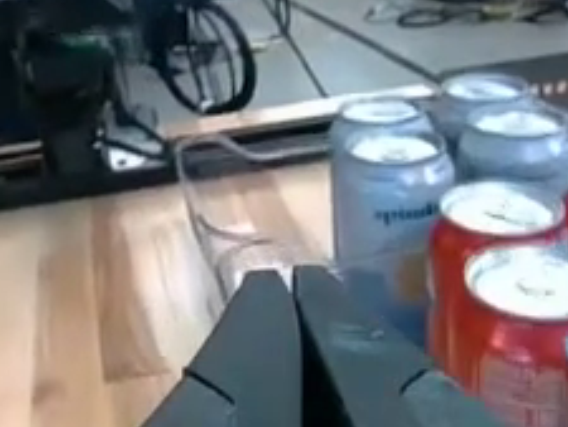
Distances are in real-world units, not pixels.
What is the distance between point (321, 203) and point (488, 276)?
38.1cm

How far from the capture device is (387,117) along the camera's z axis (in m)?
0.524

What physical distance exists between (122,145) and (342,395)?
73.0cm

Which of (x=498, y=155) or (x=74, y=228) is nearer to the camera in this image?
(x=498, y=155)

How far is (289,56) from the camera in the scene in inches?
177.52

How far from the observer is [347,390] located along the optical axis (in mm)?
75

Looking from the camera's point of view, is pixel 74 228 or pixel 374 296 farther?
pixel 74 228

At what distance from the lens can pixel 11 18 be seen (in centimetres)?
53.3

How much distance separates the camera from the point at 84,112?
74.2 centimetres

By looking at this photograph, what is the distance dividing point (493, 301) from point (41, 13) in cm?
35.7

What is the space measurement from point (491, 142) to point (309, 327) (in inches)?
16.47

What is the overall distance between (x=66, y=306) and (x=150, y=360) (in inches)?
3.86

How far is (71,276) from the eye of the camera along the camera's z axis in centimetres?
61.9

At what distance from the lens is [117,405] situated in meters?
0.475

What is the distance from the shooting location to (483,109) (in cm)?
52.4

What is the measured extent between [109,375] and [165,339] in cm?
4.7

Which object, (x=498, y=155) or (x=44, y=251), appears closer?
(x=498, y=155)

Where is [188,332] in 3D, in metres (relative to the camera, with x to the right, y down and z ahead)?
(-0.064, 0.077, 0.542)

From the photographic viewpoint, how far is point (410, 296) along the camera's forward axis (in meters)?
0.474

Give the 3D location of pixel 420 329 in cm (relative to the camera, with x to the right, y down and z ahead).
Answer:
(7.5, 6.5, 48.4)

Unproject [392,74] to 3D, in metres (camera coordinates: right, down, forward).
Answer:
(0.512, -0.677, 4.061)
